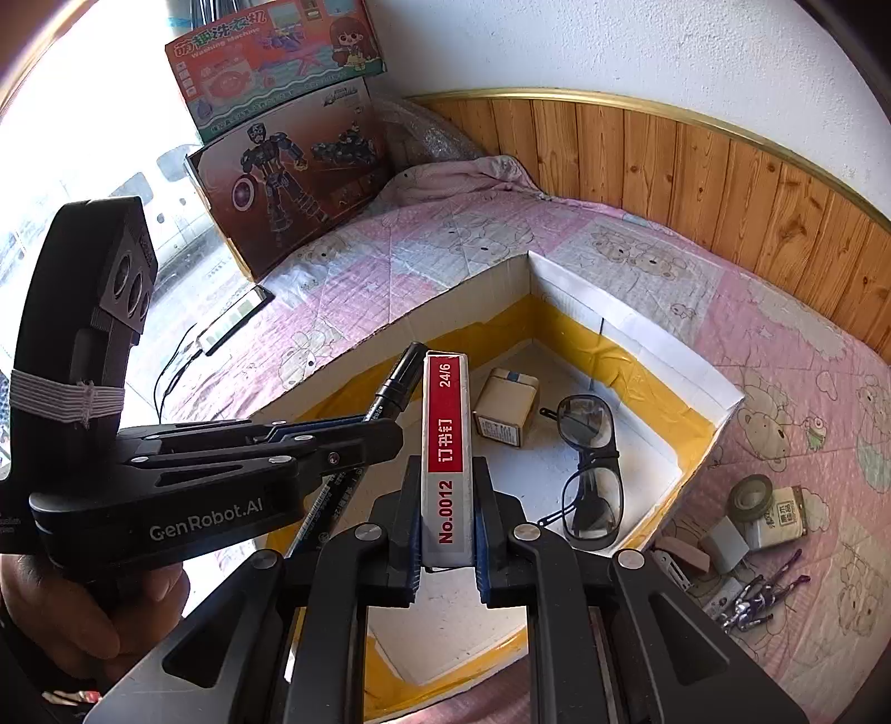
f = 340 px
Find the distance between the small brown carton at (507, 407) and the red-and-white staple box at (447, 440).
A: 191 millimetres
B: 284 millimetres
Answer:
A
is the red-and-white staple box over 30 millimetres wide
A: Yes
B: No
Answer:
B
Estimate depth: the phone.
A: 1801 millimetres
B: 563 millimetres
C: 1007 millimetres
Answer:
B
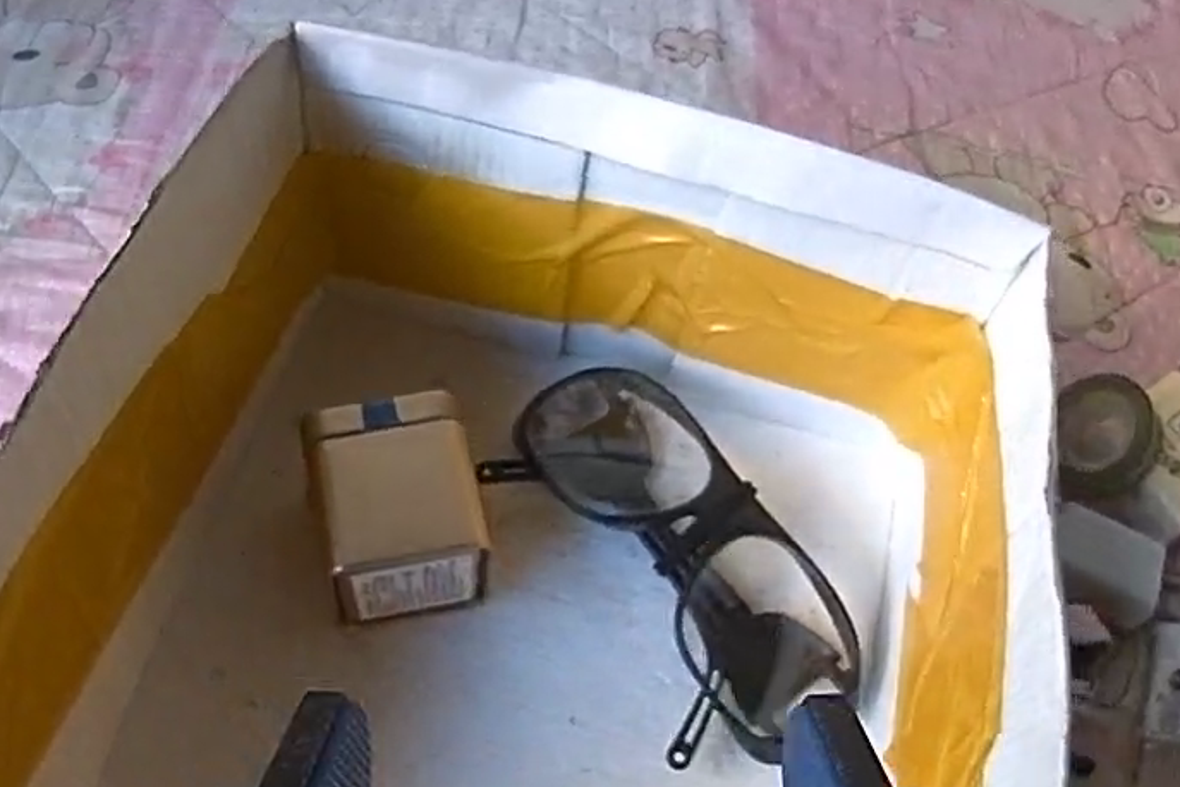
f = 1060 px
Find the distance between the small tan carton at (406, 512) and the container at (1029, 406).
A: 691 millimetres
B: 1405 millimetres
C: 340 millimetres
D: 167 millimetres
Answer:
D
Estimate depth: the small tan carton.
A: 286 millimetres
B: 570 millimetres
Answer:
A
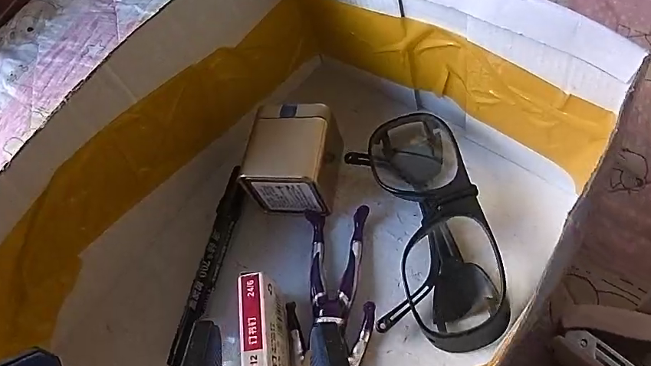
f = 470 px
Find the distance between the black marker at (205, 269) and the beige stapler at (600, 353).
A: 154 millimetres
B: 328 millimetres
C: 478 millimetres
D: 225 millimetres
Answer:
D
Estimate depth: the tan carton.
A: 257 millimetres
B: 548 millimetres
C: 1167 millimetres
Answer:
A
